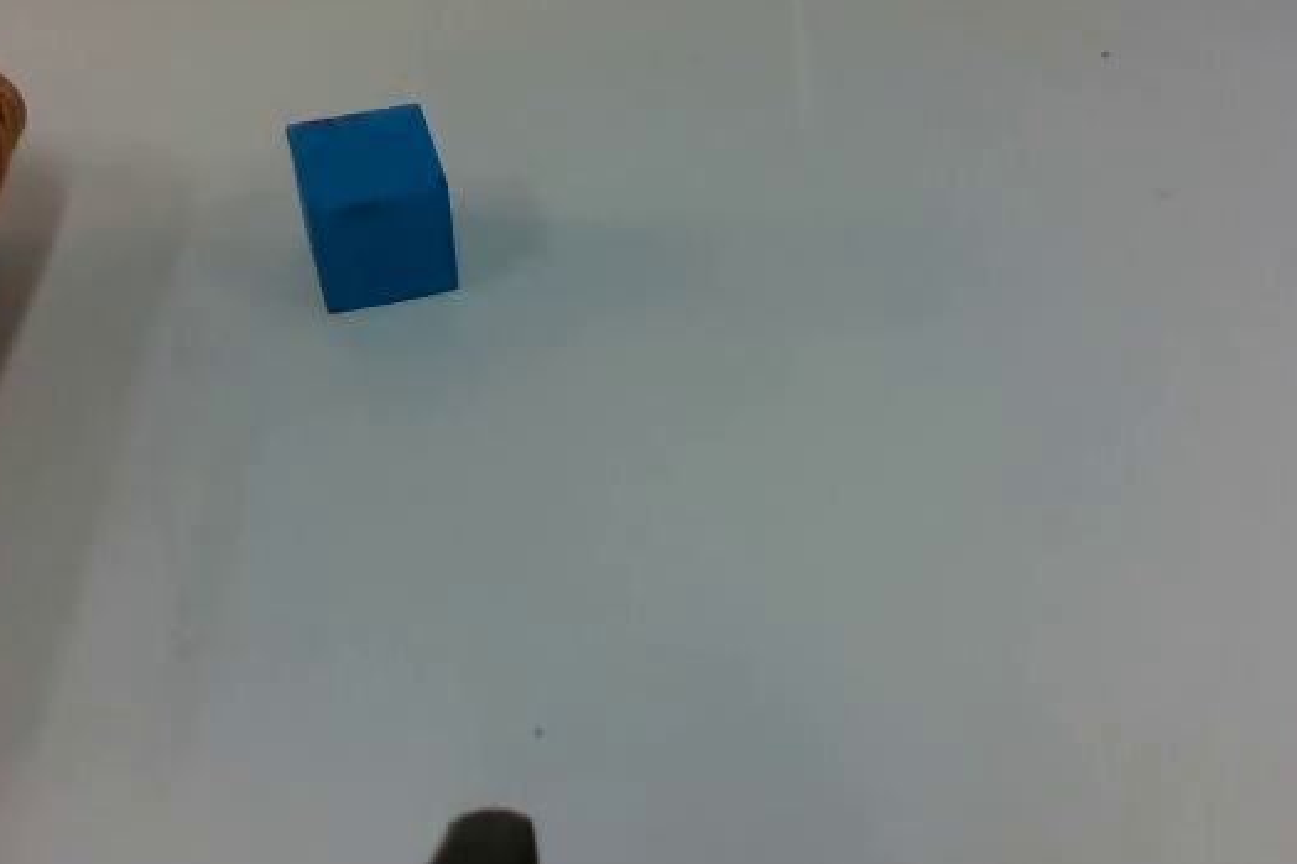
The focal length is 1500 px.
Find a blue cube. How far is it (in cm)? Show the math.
Pixel: (372, 181)
Edge pixels: (358, 114), (395, 301)
Span in pixels = √((395 − 358)² + (301 − 114)²) = 191 px
True span ≈ 6.8 cm
Distance from the camera = focal length × true span / span in pixels = 1500 × 6.8 / 191 = 53.4 cm
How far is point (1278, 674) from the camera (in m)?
0.456
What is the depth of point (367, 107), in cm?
63.8
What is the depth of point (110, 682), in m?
0.456
